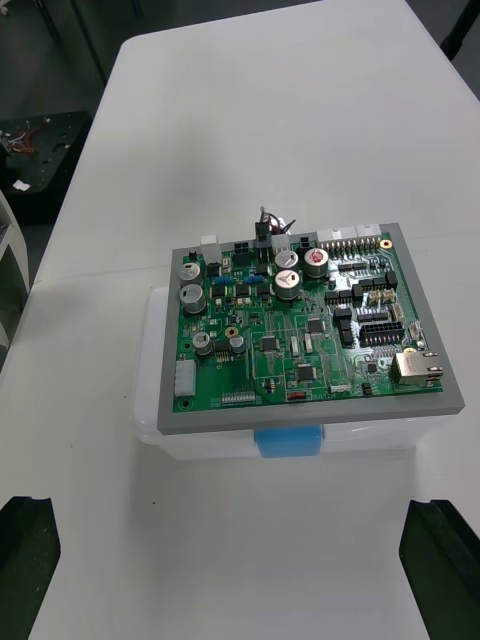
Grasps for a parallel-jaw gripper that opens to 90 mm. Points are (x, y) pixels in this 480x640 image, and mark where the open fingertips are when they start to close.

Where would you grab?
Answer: [[376, 314], [386, 351]]

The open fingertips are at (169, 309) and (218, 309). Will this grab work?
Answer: Yes

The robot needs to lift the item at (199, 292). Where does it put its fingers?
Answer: [[169, 309], [220, 298]]

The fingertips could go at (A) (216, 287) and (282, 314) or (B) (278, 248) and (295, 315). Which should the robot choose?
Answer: B

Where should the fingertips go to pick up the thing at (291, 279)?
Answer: [[266, 260], [309, 301]]

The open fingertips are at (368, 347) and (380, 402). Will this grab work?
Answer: No

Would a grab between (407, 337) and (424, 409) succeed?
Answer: Yes

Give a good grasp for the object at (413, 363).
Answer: [[407, 345], [421, 400]]

